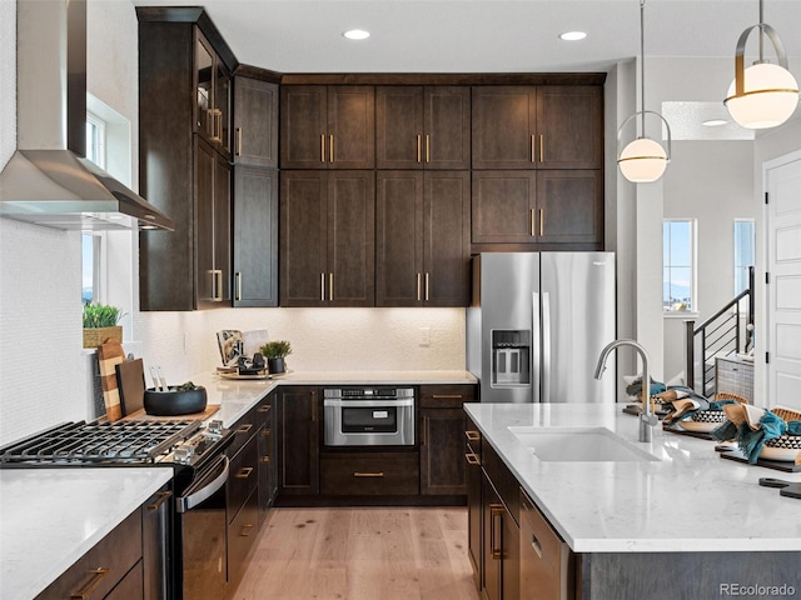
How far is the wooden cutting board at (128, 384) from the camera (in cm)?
343.0
